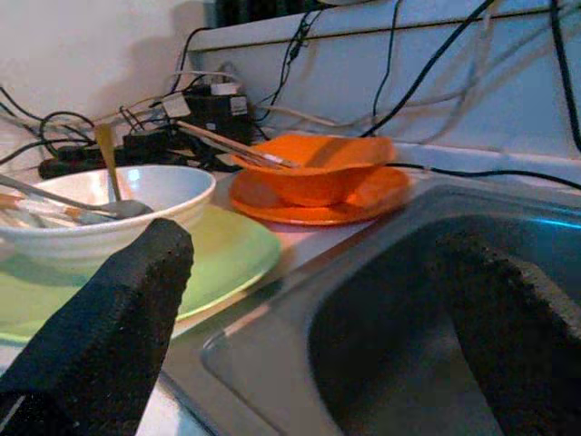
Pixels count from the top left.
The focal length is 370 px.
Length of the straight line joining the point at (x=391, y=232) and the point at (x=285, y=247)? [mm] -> 110 millimetres
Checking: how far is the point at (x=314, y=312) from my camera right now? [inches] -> 9.9 inches
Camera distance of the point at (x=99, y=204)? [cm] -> 32.2 centimetres
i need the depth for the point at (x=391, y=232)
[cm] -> 36.1 centimetres
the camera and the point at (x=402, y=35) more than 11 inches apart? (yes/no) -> yes
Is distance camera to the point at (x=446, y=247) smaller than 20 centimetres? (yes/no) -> yes
